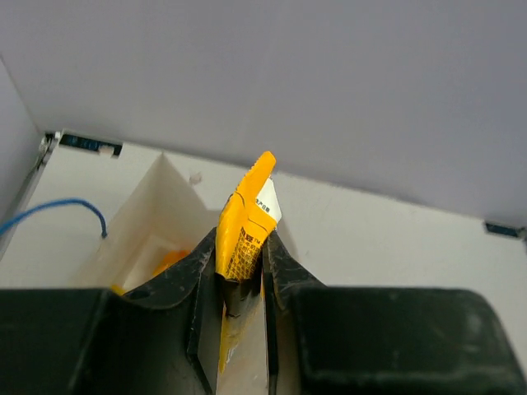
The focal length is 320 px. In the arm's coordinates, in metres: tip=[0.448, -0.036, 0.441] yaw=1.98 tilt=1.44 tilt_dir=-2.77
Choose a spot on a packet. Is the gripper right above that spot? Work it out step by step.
Packet: at (251, 213)
Going straight down, the gripper lands at: (245, 237)
Error right in the image ≈ -0.004 m
Error up in the image ≈ -0.002 m
Image right, in the arm's axes = (cos(yaw), sin(yaw)) = (cos(1.98), sin(1.98)) = (-0.398, 0.917)
Image up, in the arm's axes = (-sin(yaw), cos(yaw)) = (-0.917, -0.398)
Move = error right · image right + error up · image up = -0.004 · (-0.398, 0.917) + (-0.002) · (-0.917, -0.398) = (0.003, -0.003) m
New position = tip + move = (0.448, -0.036) + (0.003, -0.003) = (0.451, -0.039) m
Distance to move = √(0.003² + (-0.003)²) = 0.004 m
Lined up (within 0.02 m)? 0.004 < 0.02, so yes
